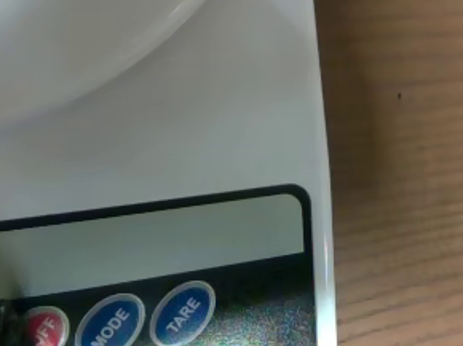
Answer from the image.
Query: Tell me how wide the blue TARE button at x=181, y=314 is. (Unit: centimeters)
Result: 1.1 cm
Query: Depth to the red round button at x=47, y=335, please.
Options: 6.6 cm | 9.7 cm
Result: 9.7 cm
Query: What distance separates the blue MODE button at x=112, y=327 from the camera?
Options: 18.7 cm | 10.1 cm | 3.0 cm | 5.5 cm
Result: 10.1 cm
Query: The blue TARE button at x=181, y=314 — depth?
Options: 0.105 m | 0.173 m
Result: 0.105 m
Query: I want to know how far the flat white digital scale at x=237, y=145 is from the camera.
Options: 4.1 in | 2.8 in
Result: 4.1 in
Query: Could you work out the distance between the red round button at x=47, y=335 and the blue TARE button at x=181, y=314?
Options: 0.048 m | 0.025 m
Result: 0.025 m
